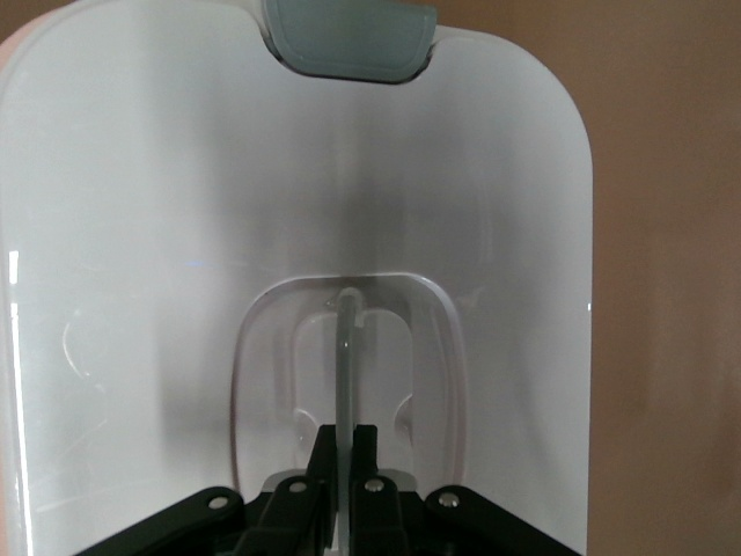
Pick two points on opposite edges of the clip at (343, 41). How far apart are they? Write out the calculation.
Physical size ~ 6.2 cm
Edges: (272, 41), (430, 41)
Size in the image = 430 - 272 = 158 px
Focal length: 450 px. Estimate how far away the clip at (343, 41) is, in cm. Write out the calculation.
Distance from the camera = focal length * physical size / size in the image = 450 * 6.2 / 158 = 17.7 cm
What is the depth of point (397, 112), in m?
0.19
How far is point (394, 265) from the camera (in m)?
0.20
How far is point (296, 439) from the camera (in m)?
0.19
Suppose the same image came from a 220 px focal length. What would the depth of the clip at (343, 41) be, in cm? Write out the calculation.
Distance from the camera = focal length * physical size / size in the image = 220 * 6.2 / 158 = 8.6 cm
